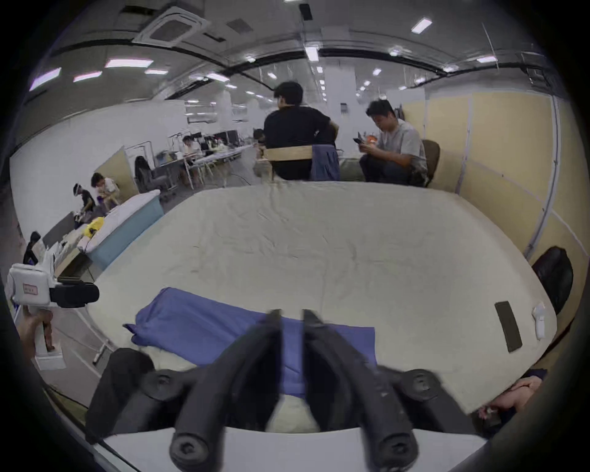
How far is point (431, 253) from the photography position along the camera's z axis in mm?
449

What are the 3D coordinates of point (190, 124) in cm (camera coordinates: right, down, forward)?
(-402.2, -427.2, 496.4)

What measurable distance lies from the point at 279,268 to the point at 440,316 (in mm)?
437

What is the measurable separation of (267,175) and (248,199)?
141.9 cm

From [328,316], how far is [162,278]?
1.749 ft

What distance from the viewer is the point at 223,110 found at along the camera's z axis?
19.747 feet

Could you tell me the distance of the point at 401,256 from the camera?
1.514 ft

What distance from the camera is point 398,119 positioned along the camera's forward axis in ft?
3.52

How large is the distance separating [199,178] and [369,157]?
399.1 centimetres

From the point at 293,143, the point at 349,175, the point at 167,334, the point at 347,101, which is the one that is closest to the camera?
the point at 167,334

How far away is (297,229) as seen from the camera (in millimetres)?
636

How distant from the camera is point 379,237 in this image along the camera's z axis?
21.60 inches

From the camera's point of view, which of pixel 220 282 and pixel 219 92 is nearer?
pixel 220 282

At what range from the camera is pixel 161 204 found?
285.1 centimetres

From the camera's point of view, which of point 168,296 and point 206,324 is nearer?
point 206,324

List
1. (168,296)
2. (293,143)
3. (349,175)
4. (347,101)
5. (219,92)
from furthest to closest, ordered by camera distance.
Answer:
(219,92), (347,101), (349,175), (293,143), (168,296)

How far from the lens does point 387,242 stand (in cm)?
52.0

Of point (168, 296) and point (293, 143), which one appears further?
point (293, 143)

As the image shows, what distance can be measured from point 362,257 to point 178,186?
497.5cm

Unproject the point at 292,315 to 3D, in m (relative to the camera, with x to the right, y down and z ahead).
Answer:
(-0.006, 0.171, 0.355)

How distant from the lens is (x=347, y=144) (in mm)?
5610

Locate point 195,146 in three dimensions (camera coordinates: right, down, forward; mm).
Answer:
(-2471, -2222, 3494)

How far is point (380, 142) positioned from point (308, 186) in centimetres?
85.5
